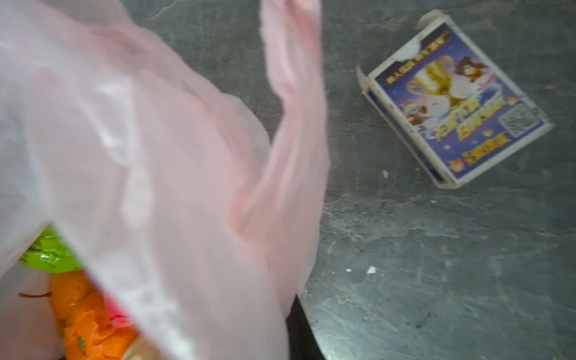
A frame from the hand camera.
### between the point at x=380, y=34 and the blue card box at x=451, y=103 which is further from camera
That's the point at x=380, y=34.

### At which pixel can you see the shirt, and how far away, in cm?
I can't tell, because I don't see any shirt.

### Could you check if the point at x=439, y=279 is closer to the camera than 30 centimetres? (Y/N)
Y

